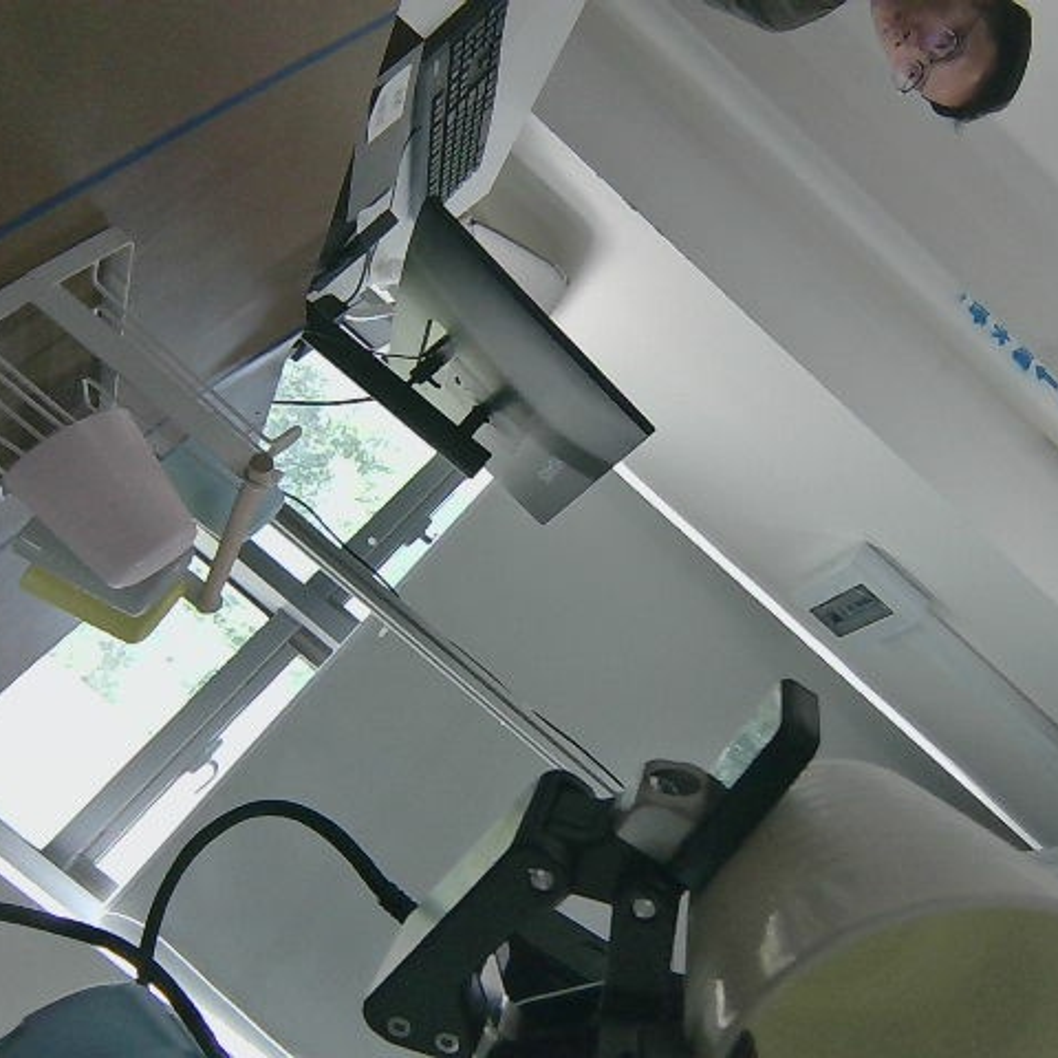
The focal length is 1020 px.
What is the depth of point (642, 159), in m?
2.387
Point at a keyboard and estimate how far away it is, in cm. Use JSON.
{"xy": [455, 93], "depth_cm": 120.9}
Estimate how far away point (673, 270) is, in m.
2.404
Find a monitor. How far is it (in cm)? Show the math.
Position in the image: (479, 373)
Edges: (398, 296), (583, 490)
Apparent span = √((583 - 398)² + (490 - 296)²) = 268 px
Actual span ≈ 31.3 cm
Depth = focal length × actual span / apparent span = 1020 × 31.3 / 268 = 119.1 cm
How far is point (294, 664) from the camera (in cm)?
267.9
